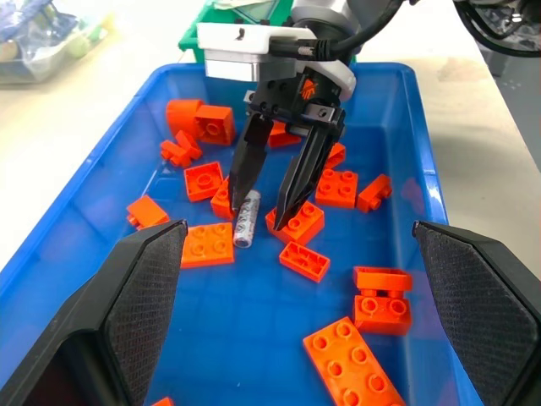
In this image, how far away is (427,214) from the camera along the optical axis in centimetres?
17.5

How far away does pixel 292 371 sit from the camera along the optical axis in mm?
181

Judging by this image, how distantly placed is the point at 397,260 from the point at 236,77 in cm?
14.8

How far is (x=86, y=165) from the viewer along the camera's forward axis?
225 millimetres

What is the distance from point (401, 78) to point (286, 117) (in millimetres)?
122

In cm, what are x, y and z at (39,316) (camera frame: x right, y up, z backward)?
(-13.0, -6.2, -18.5)

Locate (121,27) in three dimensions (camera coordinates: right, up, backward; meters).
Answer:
(-0.240, 0.287, -0.529)

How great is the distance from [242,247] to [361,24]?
16.3cm

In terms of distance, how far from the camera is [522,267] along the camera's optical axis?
0.069 m

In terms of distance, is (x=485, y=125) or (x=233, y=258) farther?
(x=485, y=125)

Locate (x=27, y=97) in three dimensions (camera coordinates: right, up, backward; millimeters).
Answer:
(-311, 138, -420)

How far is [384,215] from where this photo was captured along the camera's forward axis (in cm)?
24.0

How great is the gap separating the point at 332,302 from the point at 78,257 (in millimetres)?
163

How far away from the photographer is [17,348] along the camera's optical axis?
172 mm

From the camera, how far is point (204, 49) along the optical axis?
16.0 cm

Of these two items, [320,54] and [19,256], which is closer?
[320,54]

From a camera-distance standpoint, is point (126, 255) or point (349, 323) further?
point (349, 323)

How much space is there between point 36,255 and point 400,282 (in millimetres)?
202

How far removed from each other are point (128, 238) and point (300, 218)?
0.156 meters

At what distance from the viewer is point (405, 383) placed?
0.558 feet

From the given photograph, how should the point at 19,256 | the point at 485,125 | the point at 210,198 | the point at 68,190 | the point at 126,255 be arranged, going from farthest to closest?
the point at 485,125, the point at 210,198, the point at 68,190, the point at 19,256, the point at 126,255

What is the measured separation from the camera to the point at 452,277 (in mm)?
83

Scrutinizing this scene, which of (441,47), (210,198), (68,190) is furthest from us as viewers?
(441,47)
